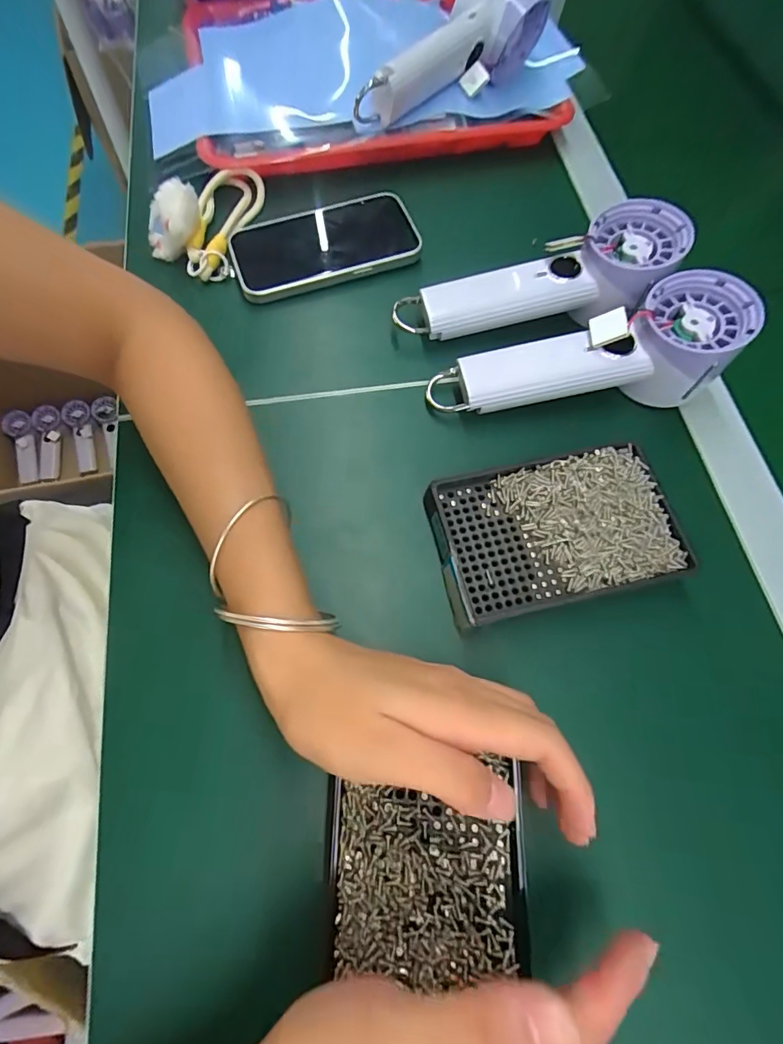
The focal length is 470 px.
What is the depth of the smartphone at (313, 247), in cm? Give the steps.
Edges: (234, 273), (414, 223)
True size parallel to the image plane ≈ 15.1 cm
Size in pixels = √((414 − 234)² + (273 − 223)²) = 187 px
Depth = focal length × true size / size in pixels = 470 × 15.1 / 187 = 38.0 cm
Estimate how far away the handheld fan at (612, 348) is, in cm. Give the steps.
Edges: (435, 411), (752, 287)
True size parallel to the image plane ≈ 23.2 cm
Size in pixels = √((752 − 435)² + (411 − 287)²) = 340 px
Depth = focal length × true size / size in pixels = 470 × 23.2 / 340 = 32.1 cm
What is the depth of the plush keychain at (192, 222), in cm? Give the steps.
Edges: (150, 205), (264, 205)
True size parallel to the image plane ≈ 9.3 cm
Size in pixels = 264 − 150 = 114 px
Depth = focal length × true size / size in pixels = 470 × 9.3 / 114 = 38.3 cm
